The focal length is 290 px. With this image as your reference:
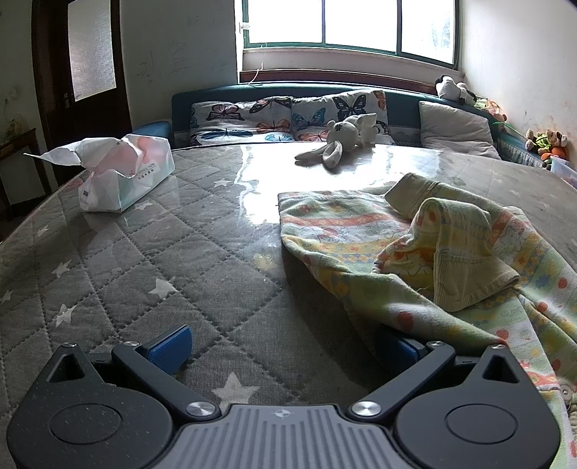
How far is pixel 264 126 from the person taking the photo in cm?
152.1

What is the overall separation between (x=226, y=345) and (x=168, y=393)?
9.0cm

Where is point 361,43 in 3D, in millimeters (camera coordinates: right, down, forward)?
(659, -1749, 2095)

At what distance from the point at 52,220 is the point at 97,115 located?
2.093 m

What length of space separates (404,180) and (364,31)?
8.447 feet

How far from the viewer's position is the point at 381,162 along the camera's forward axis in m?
0.416

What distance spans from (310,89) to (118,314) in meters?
1.711

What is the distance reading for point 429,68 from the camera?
2.090m

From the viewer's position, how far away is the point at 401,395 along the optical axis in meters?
0.062

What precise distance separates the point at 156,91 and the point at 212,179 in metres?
1.688

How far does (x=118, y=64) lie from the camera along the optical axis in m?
1.419

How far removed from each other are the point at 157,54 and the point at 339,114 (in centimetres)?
123.9

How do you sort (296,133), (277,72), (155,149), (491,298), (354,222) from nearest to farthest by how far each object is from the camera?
(491,298)
(354,222)
(155,149)
(296,133)
(277,72)

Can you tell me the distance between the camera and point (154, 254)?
0.728 feet

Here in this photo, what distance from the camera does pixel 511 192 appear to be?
35.9 centimetres

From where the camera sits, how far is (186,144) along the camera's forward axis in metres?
1.532

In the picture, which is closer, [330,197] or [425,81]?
[330,197]

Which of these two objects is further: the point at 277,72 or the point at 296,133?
the point at 277,72

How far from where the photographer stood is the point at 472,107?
5.359 ft

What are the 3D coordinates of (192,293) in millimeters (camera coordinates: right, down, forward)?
(-66, 40, 184)

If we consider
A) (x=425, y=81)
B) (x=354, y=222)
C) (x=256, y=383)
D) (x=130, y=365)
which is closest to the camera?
(x=130, y=365)

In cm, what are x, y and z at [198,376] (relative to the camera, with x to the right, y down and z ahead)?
(-4.8, 7.4, 13.1)

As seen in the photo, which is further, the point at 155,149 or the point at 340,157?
the point at 340,157
